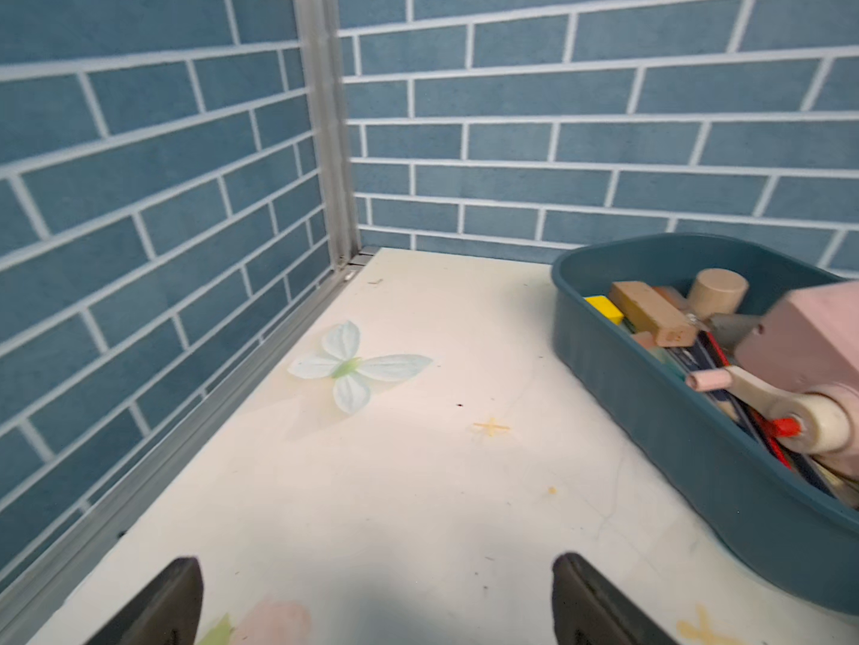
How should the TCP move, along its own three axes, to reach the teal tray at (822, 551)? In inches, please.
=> 7 in to the right, 2 in down and 2 in forward
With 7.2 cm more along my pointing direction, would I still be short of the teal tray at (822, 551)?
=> no
